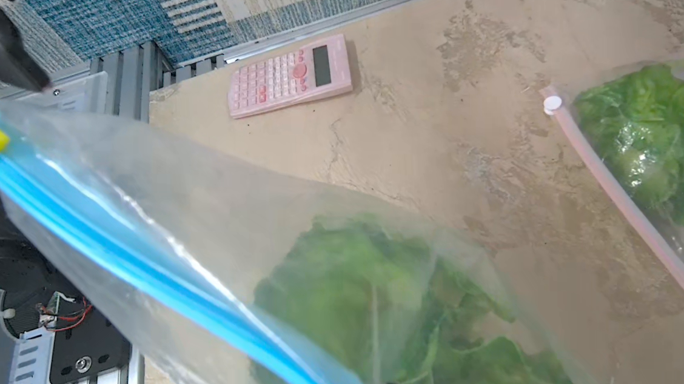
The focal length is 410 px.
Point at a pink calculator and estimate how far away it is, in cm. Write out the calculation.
Location: (307, 74)
Endpoints: (229, 90), (347, 62)
Size in pixels = √((347 − 229)² + (90 − 62)²) = 121 px
True size ≈ 15.2 cm
Distance = focal length × true size ÷ size in pixels = 410 × 15.2 ÷ 121 = 51.5 cm
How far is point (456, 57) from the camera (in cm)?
49.2
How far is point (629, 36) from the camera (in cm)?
46.9
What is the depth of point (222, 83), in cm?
52.8
